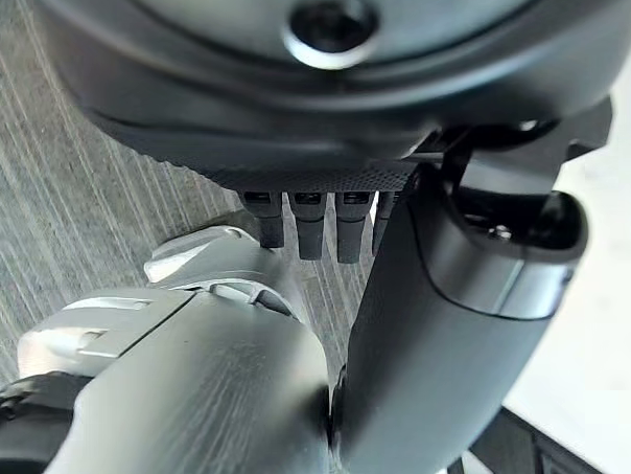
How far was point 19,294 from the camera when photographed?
57.4cm

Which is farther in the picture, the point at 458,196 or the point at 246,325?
the point at 246,325

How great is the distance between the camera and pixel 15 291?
22.52 inches

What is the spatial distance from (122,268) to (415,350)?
2.109ft

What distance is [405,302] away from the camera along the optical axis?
63 mm

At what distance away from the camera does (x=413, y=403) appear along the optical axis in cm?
7.1

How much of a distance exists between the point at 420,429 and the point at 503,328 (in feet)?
0.122

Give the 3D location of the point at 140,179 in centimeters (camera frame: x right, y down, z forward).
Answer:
(-30.2, -9.8, 57.2)

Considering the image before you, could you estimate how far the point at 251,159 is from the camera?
0.068m

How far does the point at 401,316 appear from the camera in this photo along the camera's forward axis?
64 mm

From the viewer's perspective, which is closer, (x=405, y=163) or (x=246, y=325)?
(x=405, y=163)

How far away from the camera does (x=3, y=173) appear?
1.761 feet

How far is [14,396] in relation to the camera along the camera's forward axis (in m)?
0.110

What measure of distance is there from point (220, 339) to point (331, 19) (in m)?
0.098

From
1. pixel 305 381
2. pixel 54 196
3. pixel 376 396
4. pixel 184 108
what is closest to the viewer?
pixel 184 108

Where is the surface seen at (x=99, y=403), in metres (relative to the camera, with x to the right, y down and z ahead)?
(-0.056, 0.043, 0.083)

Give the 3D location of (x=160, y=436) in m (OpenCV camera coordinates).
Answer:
(-0.037, 0.048, 0.077)

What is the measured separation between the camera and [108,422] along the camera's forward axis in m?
0.079

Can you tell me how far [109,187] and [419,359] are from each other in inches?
24.96

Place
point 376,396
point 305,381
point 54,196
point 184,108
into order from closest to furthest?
point 184,108, point 376,396, point 305,381, point 54,196

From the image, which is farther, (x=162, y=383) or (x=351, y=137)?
(x=162, y=383)

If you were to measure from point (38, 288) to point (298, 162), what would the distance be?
708 millimetres

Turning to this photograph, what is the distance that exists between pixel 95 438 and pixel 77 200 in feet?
1.997
